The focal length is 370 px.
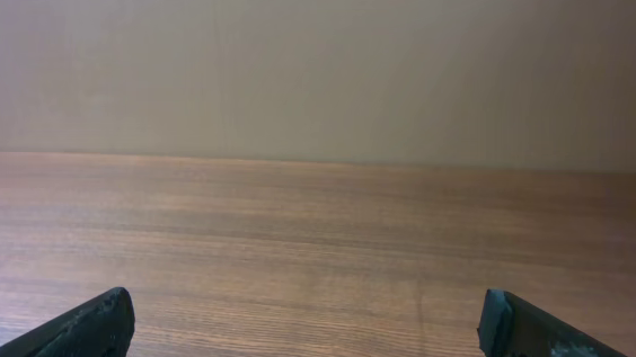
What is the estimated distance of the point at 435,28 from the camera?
20.55 inches

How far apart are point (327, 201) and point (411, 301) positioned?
203 mm

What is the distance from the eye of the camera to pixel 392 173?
588 millimetres

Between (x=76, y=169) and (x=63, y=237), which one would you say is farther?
(x=76, y=169)

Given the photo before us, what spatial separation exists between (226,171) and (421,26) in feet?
1.220

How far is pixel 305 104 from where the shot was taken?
1.947 ft

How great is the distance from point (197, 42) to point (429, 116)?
0.382m

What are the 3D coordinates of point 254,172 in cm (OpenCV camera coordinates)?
(-10.4, -0.9, 59.4)

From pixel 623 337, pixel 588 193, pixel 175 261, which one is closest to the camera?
pixel 623 337

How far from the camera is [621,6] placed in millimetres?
486

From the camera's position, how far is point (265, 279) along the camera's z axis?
1.213ft

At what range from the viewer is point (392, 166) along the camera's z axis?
2.018ft

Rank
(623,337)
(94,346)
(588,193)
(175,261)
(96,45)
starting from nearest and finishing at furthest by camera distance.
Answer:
(94,346)
(623,337)
(175,261)
(588,193)
(96,45)

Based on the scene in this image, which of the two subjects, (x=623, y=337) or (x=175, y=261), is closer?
(x=623, y=337)

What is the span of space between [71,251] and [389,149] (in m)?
0.469

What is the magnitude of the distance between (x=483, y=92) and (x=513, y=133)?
0.285 ft

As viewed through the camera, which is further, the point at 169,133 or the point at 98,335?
the point at 169,133

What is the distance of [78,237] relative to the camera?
1.430ft

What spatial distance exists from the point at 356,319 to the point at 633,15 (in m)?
0.544

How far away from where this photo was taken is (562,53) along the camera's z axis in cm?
52.0

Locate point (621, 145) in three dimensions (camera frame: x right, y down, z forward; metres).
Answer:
(0.477, -0.051, 0.573)

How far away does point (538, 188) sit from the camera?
54.4 centimetres

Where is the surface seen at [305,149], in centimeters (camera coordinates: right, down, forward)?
(-2.3, -5.0, 63.1)
